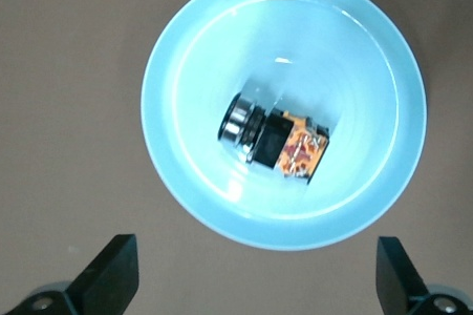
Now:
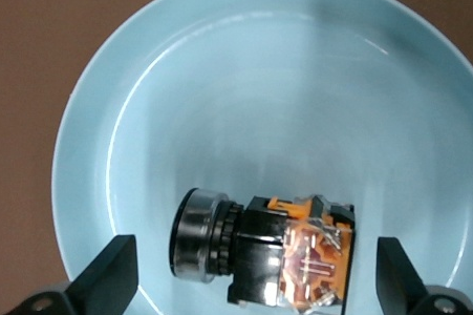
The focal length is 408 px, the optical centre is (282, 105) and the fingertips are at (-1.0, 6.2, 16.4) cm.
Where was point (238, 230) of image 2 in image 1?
[262, 124]
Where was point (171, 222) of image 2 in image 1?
[225, 110]
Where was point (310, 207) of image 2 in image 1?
[305, 122]
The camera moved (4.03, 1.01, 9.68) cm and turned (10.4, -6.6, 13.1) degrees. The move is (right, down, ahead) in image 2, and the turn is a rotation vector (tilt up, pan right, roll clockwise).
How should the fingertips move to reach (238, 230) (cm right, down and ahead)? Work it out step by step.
In image 1: (262, 124)
Lens distortion: small
Corrected for the turn = (262, 124) rotated by (-10.4, 6.6, -13.1) degrees = (322, 198)
Parallax in x = 322 - 238 = 84 px
Pixels from centre = 322 - 282 = 40 px
Depth = (focal length · move right - pixels from centre · move ahead) / parallax = (408 · 4.03 - 40 · 9.68) / 84 = (1644.24 - 387.2) / 84 = 1257.04 / 84 = 15.0 cm
Right of the camera = (x - centre x) · depth / focal length = (238 - 282) · 15.0 / 408 = -1.6 cm
Down from the camera = (y - centre y) · depth / focal length = (230 - 105) · 15.0 / 408 = 4.6 cm
From the fingertips = (right, down, depth) - fingertips = (-1.6, 4.6, 15.0) - (-1.0, 6.2, 16.4) = (-0.6, -1.6, -1.4) cm
Would the fingertips close on that exact spot? maybe
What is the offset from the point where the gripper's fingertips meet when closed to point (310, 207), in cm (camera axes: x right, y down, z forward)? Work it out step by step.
In image 1: (305, 122)
Lens distortion: small
Corrected for the turn = (305, 122) rotated by (-10.4, 6.6, -13.1) degrees = (366, 186)
Parallax in x = 366 - 310 = 56 px
Pixels from centre = 366 - 282 = 84 px
Depth = (focal length · move right - pixels from centre · move ahead) / parallax = (408 · 4.03 - 84 · 9.68) / 56 = (1644.24 - 813.12) / 56 = 831.12 / 56 = 14.8 cm
Right of the camera = (x - centre x) · depth / focal length = (310 - 282) · 14.8 / 408 = 1.0 cm
Down from the camera = (y - centre y) · depth / focal length = (207 - 105) · 14.8 / 408 = 3.7 cm
From the fingertips = (right, down, depth) - fingertips = (1.0, 3.7, 14.8) - (-1.0, 6.2, 16.4) = (2.0, -2.5, -1.6) cm
Would the fingertips close on that exact spot? no
